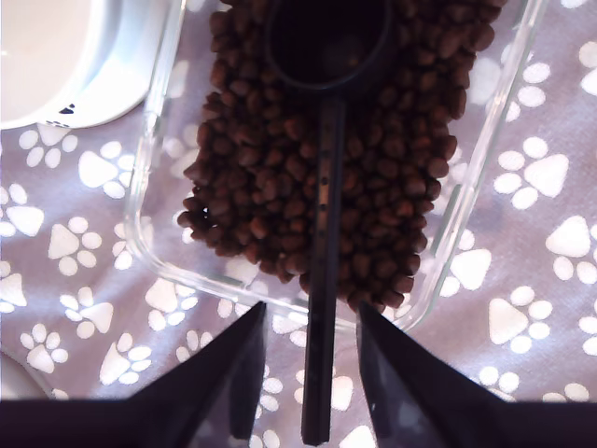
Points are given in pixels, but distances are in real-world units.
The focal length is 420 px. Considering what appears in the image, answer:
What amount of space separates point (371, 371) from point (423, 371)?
0.079ft

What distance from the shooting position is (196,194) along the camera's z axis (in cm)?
18.4

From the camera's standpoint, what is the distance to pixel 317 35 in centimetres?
15.8

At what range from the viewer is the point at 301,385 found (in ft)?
0.766

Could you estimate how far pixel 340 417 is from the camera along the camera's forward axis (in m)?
0.233

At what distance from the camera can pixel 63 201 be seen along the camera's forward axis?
0.756 feet

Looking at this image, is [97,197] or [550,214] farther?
[97,197]

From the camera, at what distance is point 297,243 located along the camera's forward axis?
0.170 metres

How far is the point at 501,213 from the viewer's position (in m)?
0.203

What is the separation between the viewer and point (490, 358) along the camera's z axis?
21.5 cm

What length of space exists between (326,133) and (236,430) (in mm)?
100

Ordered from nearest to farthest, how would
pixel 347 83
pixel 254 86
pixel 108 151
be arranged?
pixel 347 83
pixel 254 86
pixel 108 151

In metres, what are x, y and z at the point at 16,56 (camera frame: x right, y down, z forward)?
(-0.124, -0.073, 0.181)

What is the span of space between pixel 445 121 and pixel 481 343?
118 millimetres

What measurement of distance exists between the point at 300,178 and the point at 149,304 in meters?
0.117

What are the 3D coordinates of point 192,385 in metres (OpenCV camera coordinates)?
(-0.022, 0.031, 0.083)

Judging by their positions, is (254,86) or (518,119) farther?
(518,119)

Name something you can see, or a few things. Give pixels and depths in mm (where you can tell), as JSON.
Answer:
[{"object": "cat food", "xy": [270, 186], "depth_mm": 165}, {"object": "spoon", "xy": [324, 204], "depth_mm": 148}, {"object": "clear glass dish", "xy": [154, 252]}]
